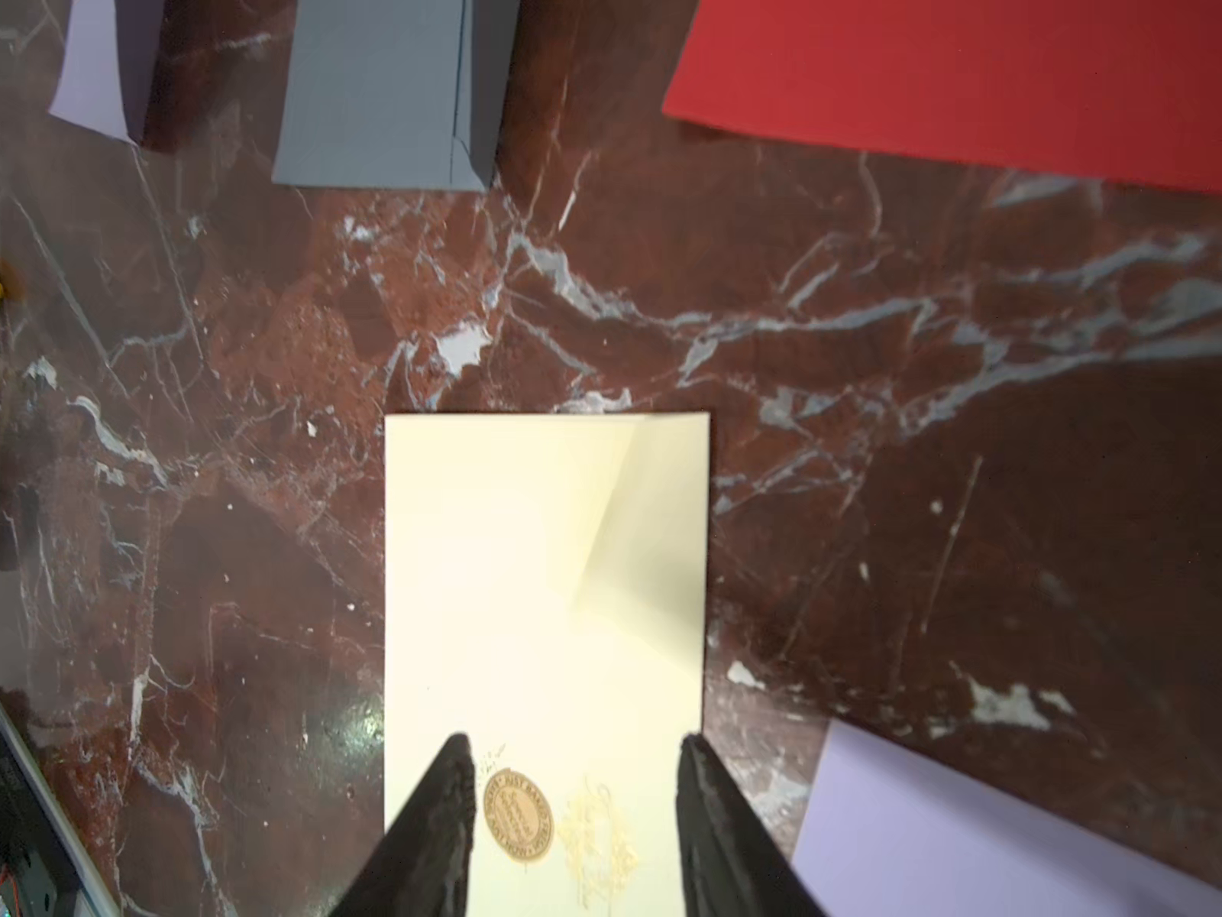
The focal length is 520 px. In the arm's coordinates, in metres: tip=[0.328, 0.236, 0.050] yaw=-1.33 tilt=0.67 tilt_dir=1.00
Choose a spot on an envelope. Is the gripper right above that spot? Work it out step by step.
Envelope: pixel (545, 571)
Going straight down, the gripper lands at: (656, 672)
Error right in the picture: about -0.033 m
Error up in the picture: about 0.021 m
Picture right, in the arm's axes = (cos(yaw), sin(yaw)) = (cos(-1.33), sin(-1.33)) = (0.238, -0.971)
Picture up, in the arm's axes = (-sin(yaw), cos(yaw)) = (0.971, 0.238)
Move = error right * picture right + error up * picture up = -0.033 * (0.238, -0.971) + 0.021 * (0.971, 0.238) = (0.013, 0.037) m
Target = tip + move = (0.328, 0.236) + (0.013, 0.037) = (0.341, 0.273) m
Length of the move = sqrt(0.013^2 + 0.037^2) = 0.039 m
Lined up (within 0.02 m)? 0.039 >= 0.02, so no
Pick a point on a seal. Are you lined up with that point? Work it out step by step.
Seal: pixel (518, 816)
Going straight down, the gripper lands at: (656, 672)
Error right in the picture: about -0.043 m
Error up in the picture: about -0.048 m
Picture right, in the arm's axes = (cos(yaw), sin(yaw)) = (cos(-1.33), sin(-1.33)) = (0.238, -0.971)
Picture up, in the arm's axes = (-sin(yaw), cos(yaw)) = (0.971, 0.238)
Move = error right * picture right + error up * picture up = -0.043 * (0.238, -0.971) + (-0.048) * (0.971, 0.238) = (-0.057, 0.030) m
Target = tip + move = (0.328, 0.236) + (-0.057, 0.030) = (0.271, 0.266) m
Length of the move = sqrt((-0.057)^2 + 0.030^2) = 0.064 m
Lined up (within 0.02 m)? 0.064 >= 0.02, so no
